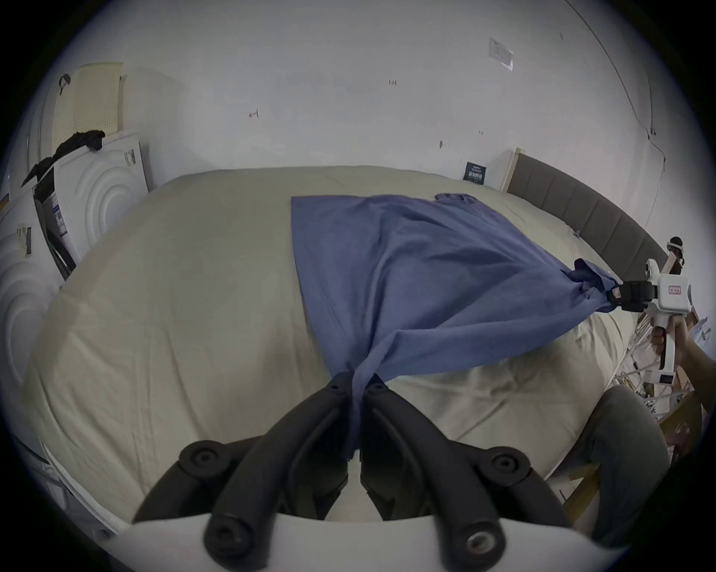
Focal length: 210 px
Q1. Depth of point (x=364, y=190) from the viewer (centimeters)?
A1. 57 cm.

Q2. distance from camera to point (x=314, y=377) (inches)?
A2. 7 in.

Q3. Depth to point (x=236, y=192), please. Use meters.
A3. 0.49 m.

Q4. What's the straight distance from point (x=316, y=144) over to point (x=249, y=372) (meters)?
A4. 1.02 m.

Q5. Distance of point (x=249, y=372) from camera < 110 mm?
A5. No.

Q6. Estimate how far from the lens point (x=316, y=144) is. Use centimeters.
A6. 85 cm.

